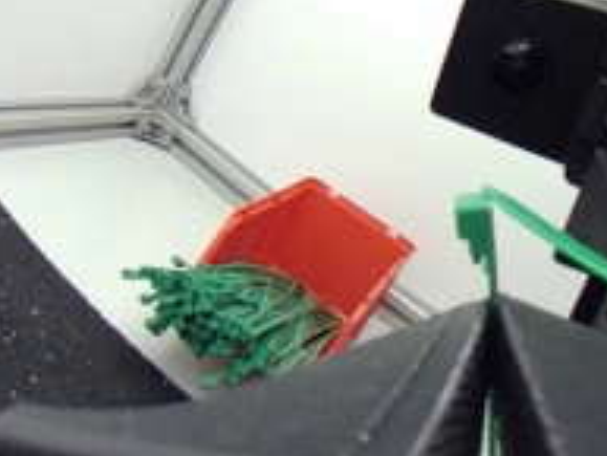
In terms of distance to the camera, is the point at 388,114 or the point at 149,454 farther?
the point at 388,114

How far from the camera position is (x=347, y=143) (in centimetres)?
89.7

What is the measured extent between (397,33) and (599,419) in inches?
32.73

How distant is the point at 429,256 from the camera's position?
877 millimetres

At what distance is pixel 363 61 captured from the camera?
86.7 centimetres

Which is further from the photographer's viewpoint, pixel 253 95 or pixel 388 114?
pixel 253 95

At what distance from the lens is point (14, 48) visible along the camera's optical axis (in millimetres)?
732

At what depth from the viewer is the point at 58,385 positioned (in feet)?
1.66

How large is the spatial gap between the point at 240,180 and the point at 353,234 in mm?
229

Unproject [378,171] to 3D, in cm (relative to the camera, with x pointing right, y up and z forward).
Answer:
(9.4, 7.1, 88.5)

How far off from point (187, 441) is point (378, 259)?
0.72 meters

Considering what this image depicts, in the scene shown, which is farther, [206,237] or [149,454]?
[206,237]

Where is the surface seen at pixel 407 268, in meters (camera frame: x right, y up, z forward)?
(0.129, -0.052, 0.891)

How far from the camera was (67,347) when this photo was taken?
0.54 metres

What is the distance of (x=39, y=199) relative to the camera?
712 millimetres

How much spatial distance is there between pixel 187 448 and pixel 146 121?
0.94 m

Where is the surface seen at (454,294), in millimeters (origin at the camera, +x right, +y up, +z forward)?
(184, -83, 870)

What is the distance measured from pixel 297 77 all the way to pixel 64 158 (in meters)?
0.32

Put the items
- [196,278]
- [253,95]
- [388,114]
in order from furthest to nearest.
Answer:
[253,95]
[388,114]
[196,278]

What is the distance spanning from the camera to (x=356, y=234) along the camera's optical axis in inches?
30.45

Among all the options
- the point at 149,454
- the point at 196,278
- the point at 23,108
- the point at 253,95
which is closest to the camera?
the point at 149,454

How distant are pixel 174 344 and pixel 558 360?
582mm

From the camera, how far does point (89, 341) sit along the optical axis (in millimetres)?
564
